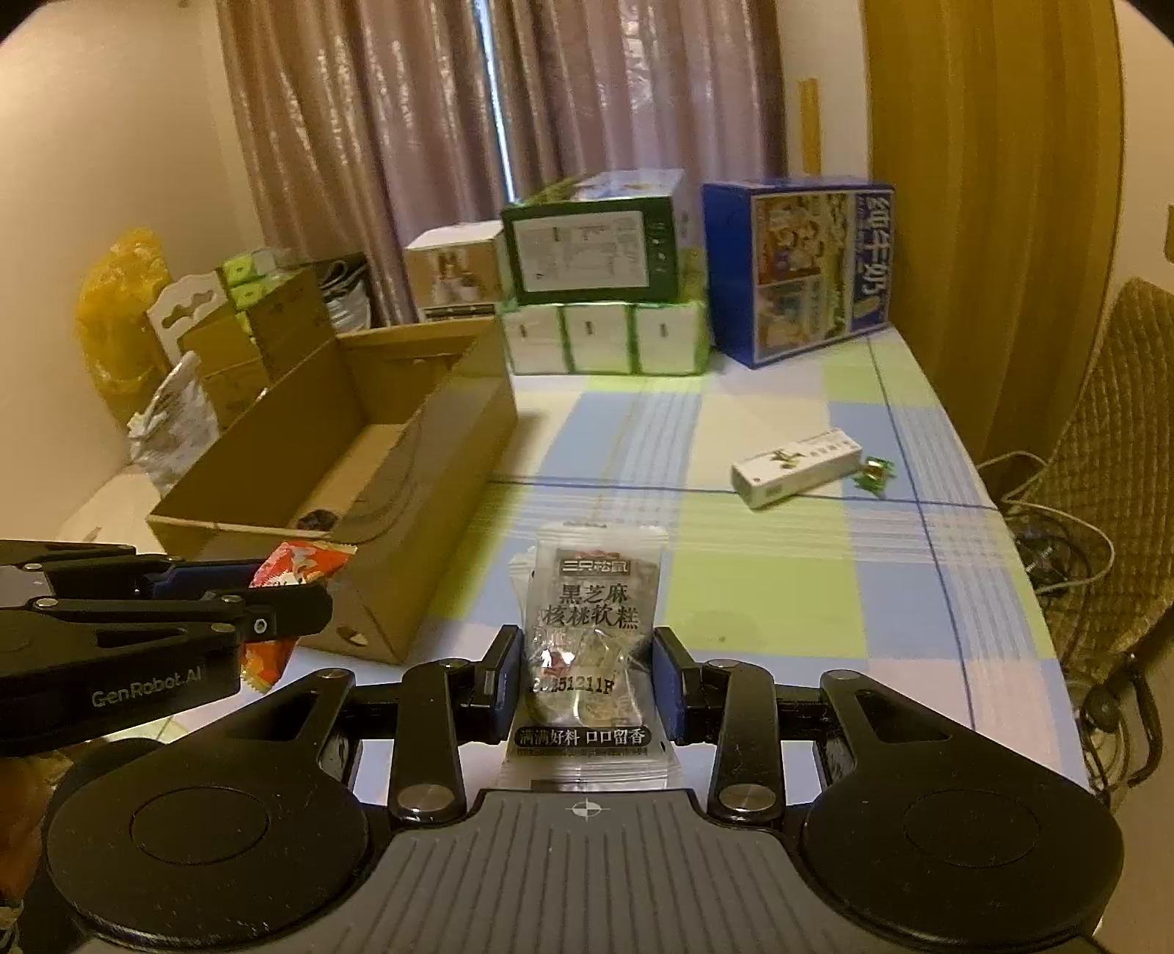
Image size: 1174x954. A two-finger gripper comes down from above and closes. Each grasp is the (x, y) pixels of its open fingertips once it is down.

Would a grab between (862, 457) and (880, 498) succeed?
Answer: No

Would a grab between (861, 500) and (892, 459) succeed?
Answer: Yes

